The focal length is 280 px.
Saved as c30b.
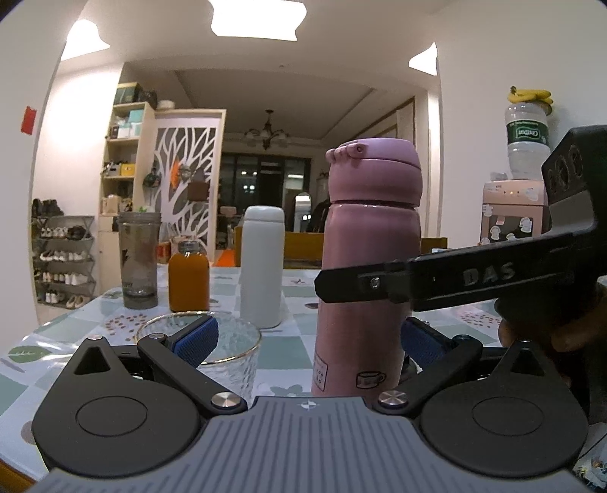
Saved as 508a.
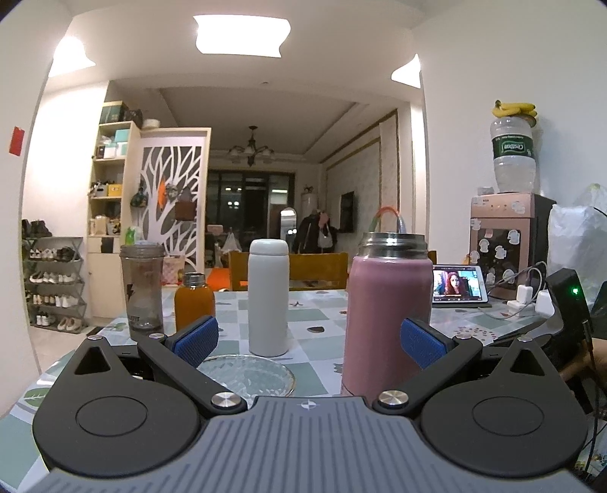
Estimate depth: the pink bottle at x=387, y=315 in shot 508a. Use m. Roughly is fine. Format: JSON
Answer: {"result_m": 0.2}
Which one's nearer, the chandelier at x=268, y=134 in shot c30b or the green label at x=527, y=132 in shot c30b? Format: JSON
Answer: {"result": "green label"}
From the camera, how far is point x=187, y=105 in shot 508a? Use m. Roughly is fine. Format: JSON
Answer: {"result_m": 3.6}
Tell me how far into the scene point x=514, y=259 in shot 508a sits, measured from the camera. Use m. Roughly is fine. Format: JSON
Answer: {"result_m": 0.8}
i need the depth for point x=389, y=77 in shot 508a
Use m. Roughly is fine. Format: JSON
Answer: {"result_m": 2.7}
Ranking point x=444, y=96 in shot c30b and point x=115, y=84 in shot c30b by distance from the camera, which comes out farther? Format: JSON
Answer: {"result": "point x=115, y=84 in shot c30b"}
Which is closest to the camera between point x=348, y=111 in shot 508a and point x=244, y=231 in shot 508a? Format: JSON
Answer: {"result": "point x=348, y=111 in shot 508a"}
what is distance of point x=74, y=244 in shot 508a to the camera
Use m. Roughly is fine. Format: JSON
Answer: {"result_m": 2.2}
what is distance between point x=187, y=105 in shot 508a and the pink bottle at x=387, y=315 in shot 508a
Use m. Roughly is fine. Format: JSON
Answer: {"result_m": 4.6}
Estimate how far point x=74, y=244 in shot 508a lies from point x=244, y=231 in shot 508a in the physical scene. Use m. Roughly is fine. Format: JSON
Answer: {"result_m": 4.0}
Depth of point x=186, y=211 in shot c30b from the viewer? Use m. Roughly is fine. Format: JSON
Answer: {"result_m": 2.9}
